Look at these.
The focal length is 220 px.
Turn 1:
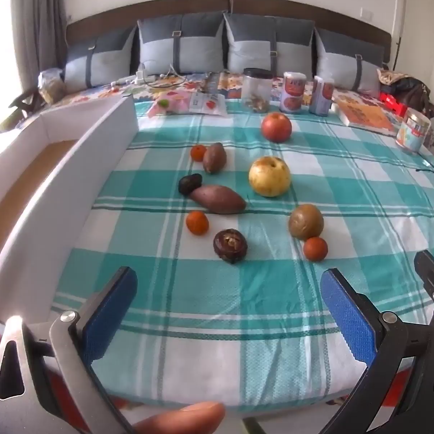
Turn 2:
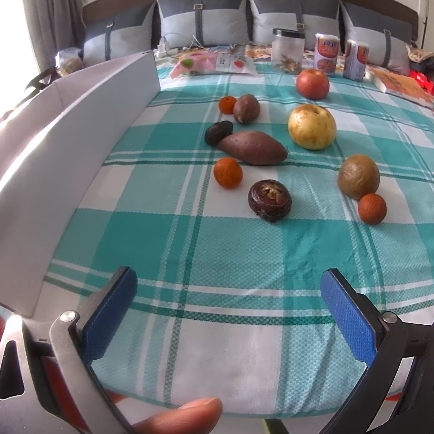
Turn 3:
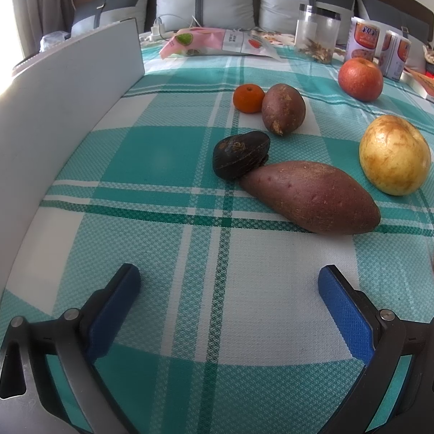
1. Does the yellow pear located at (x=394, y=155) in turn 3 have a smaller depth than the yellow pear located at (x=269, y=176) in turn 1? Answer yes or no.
yes
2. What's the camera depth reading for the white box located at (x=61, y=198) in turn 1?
~23.7 centimeters
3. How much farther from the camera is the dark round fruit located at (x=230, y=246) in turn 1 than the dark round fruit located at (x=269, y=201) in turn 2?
6.2 centimeters
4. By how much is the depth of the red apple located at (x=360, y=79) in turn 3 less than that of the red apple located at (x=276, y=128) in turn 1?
22.2 centimeters
